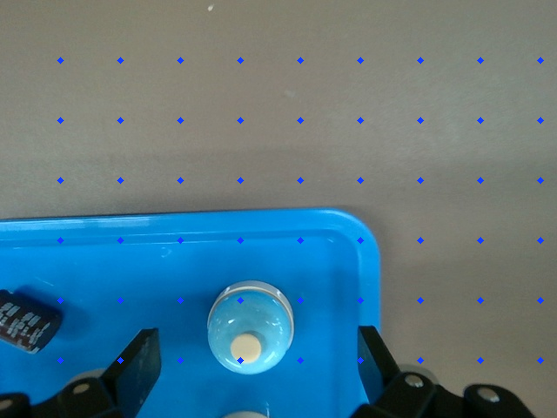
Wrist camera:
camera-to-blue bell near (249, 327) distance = 22.3 centimeters.
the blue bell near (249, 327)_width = 6.0 centimeters.
